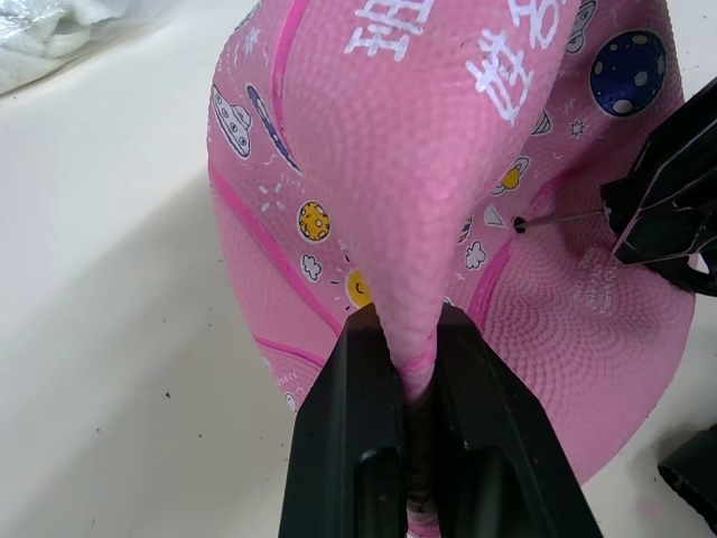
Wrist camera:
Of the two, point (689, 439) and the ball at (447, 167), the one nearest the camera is the ball at (447, 167).
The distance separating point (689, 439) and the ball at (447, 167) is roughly 188 millimeters.
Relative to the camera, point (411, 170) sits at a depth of 59 millimeters.
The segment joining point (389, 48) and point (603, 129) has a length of 101 millimeters.
